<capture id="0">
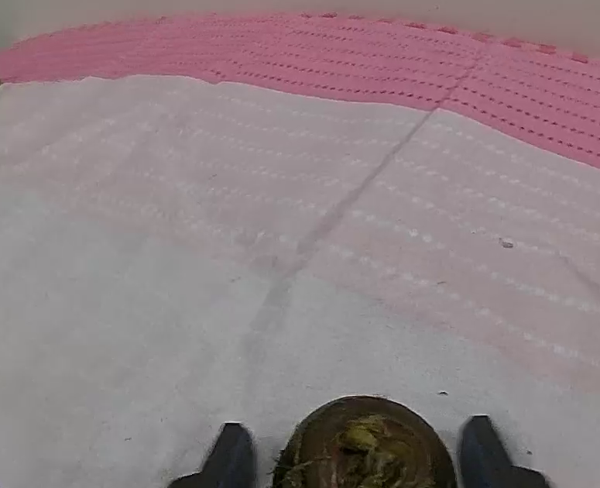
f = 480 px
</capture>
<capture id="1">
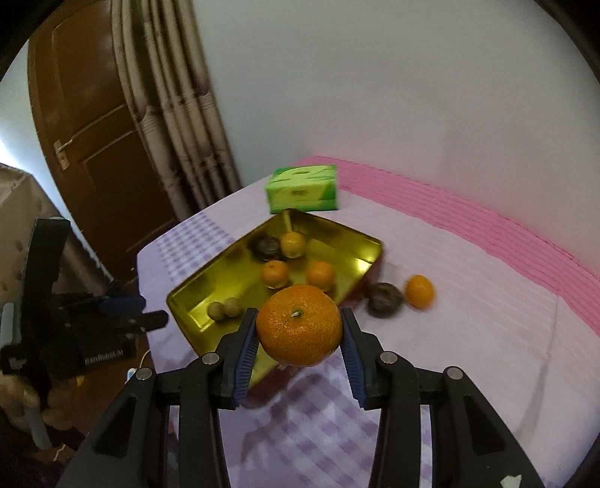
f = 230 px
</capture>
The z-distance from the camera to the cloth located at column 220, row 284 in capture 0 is 17.3 cm.
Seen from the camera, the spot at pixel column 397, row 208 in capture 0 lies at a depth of 19.0 cm.
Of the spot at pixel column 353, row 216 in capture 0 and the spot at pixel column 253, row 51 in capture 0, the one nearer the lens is the spot at pixel column 353, row 216 in capture 0.
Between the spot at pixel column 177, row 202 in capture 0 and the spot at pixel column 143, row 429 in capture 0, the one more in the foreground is the spot at pixel column 143, row 429 in capture 0.
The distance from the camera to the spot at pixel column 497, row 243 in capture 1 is 28.8 cm.
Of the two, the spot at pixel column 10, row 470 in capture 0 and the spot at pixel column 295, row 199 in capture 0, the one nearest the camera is the spot at pixel column 10, row 470 in capture 0.
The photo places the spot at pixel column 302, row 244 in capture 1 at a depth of 33.7 cm.
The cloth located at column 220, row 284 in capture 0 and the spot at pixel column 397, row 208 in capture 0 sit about 7.6 cm from each other.
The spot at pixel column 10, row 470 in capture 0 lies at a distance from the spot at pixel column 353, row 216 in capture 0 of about 15.9 cm.
